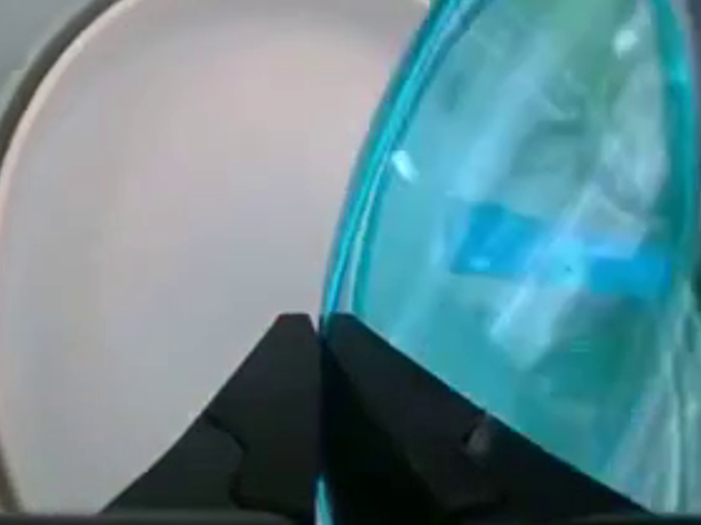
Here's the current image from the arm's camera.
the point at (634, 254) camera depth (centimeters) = 16.0
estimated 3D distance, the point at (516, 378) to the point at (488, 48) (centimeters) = 5.5
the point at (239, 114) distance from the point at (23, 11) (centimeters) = 6.0
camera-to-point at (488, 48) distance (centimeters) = 13.2
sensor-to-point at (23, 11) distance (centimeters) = 15.9
